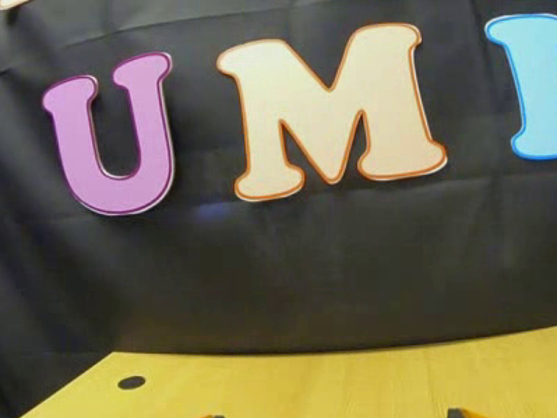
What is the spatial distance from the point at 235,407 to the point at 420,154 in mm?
571

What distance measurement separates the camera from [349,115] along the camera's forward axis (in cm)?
74.2

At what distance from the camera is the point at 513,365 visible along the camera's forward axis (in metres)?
0.627

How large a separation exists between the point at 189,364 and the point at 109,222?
354 millimetres

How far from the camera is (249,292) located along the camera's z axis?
0.812 metres

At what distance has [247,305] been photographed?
0.819 m

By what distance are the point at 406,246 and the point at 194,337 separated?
0.469m

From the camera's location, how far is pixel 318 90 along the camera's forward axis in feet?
2.462

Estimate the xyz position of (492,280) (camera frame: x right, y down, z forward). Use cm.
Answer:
(38.1, 14.4, 72.6)

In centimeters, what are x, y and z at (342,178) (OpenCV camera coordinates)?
(10.8, -5.9, 74.9)

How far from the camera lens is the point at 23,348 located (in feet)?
2.980

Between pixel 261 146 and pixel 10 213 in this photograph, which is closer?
pixel 261 146

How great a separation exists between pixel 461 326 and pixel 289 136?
19.81 inches

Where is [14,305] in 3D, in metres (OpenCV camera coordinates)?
(-0.632, 0.245, 0.901)

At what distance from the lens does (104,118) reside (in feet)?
2.670

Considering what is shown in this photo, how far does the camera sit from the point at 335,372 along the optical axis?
0.731 m

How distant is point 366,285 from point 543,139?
441mm

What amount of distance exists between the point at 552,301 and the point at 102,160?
91.7 centimetres

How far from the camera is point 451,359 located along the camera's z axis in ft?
2.286
